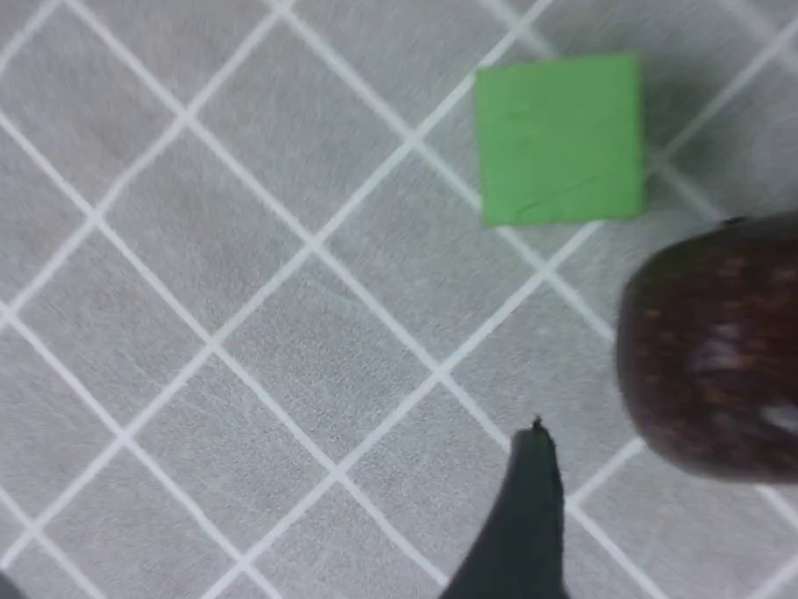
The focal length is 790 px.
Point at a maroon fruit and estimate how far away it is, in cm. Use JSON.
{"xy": [781, 349], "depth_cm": 14.1}
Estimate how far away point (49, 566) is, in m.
0.230
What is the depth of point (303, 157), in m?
0.210
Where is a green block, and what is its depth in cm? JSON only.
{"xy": [560, 139], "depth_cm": 16.7}
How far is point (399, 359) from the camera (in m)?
0.210
